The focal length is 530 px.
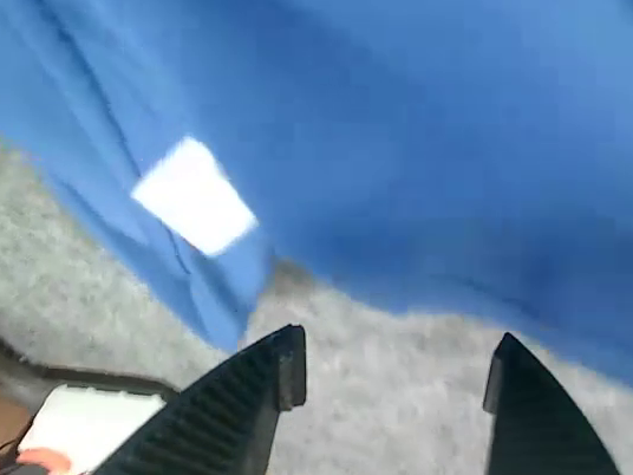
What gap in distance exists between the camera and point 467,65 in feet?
0.390

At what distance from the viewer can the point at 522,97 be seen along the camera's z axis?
121 millimetres

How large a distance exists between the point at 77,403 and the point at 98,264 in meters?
0.096

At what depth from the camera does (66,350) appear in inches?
8.54

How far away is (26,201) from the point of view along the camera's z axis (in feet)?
0.558

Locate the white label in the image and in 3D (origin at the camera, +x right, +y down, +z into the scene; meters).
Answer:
[194,196], at (-0.035, -0.012, 0.156)

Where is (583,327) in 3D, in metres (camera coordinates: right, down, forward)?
(0.081, 0.027, 0.161)

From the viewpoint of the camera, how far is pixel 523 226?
14.2 cm

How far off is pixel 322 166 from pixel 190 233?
0.050 metres

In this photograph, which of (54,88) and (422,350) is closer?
(54,88)

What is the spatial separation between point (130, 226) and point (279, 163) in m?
0.057

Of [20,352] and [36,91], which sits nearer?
[36,91]

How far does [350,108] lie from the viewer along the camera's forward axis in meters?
0.130

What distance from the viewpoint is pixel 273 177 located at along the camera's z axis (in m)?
0.147

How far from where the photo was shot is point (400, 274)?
0.528 ft

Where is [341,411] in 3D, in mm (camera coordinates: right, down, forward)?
(10, 69, 210)

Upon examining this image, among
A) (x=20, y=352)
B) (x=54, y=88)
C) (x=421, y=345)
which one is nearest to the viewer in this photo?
(x=54, y=88)

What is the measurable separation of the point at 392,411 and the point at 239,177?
111mm
